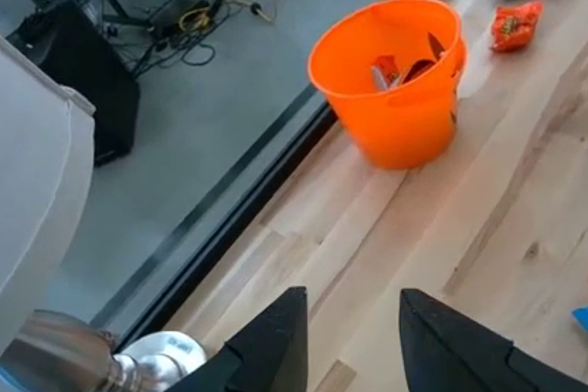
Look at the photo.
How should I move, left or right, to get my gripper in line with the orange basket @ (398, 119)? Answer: right
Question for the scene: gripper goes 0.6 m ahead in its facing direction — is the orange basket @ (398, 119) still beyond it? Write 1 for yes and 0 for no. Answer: 0
